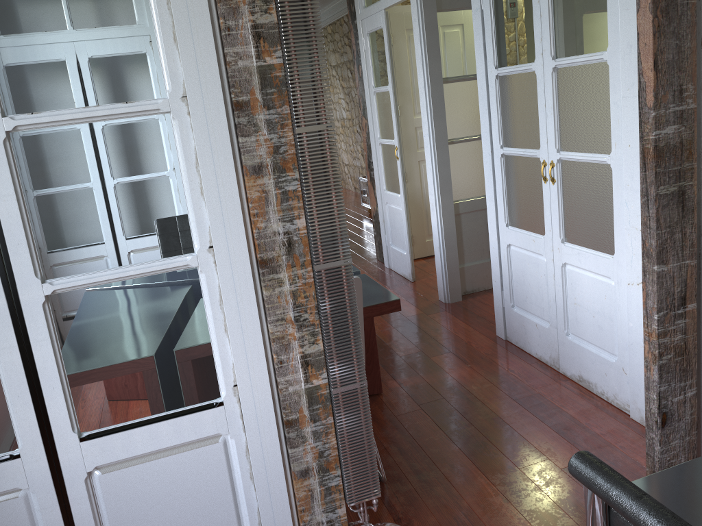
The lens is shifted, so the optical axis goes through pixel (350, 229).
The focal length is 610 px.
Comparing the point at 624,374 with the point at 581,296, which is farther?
the point at 581,296

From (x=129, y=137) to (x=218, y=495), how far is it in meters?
1.10

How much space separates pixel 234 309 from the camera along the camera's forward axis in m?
1.75

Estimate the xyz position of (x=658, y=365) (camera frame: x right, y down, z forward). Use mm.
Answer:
(1089, 483, 2149)

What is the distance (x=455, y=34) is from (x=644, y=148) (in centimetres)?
249

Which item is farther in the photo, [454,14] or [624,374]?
[454,14]

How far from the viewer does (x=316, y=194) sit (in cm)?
173

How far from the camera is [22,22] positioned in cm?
149

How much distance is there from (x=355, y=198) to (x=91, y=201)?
8.04m

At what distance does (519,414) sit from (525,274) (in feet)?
2.73

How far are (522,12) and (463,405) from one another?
197 cm

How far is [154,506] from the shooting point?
5.89 ft

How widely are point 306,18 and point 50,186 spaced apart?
814mm

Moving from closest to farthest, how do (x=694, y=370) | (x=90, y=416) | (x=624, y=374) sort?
(x=90, y=416) < (x=694, y=370) < (x=624, y=374)

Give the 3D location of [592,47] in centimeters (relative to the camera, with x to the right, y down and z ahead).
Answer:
(103, -77, 259)

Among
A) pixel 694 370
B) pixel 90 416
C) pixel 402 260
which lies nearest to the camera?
pixel 90 416

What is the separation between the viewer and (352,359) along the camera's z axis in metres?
1.86

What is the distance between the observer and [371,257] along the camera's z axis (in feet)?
19.7

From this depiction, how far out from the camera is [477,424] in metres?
2.84

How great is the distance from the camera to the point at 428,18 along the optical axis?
4.05 meters

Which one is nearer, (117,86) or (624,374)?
(117,86)

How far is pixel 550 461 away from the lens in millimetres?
2502

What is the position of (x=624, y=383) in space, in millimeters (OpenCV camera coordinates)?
(1241, 699, 2751)
